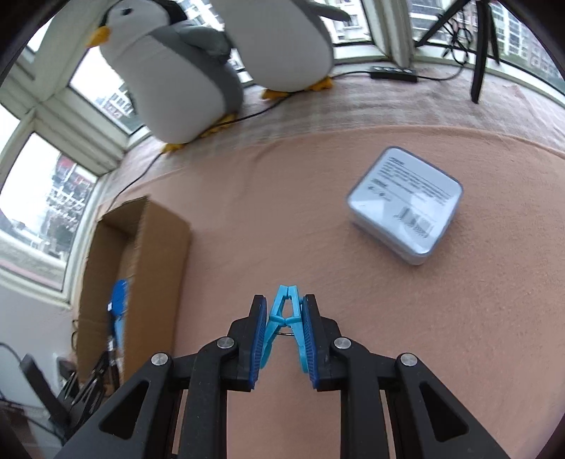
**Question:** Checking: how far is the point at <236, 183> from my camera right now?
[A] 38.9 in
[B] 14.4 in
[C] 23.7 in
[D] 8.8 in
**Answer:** [D] 8.8 in

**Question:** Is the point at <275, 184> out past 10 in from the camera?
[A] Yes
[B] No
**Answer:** [B] No

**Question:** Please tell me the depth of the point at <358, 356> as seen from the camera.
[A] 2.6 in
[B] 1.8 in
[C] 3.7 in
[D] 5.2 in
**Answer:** [A] 2.6 in

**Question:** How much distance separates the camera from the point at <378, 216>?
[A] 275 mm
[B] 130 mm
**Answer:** [B] 130 mm

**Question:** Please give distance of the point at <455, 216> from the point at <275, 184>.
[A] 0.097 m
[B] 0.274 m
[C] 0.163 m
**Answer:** [C] 0.163 m

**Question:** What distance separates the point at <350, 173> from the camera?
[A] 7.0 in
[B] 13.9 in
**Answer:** [A] 7.0 in

